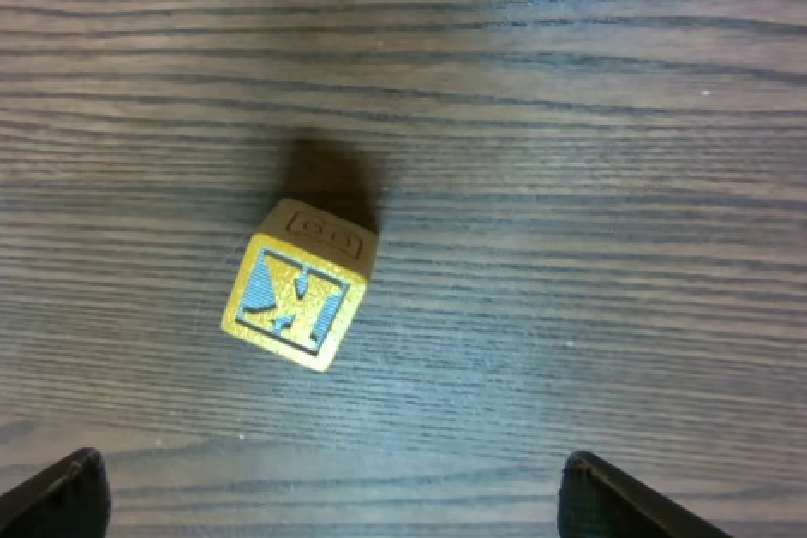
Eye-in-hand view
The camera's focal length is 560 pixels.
Question for the scene: gripper goes 0.02 m ahead in its facing direction — is the block near (307, 264) still beyond it? Write 1 for yes and 0 for no.
1
Find the left/right offset of the block near (307, 264) relative to the tips of the gripper.
Left: 0.006 m
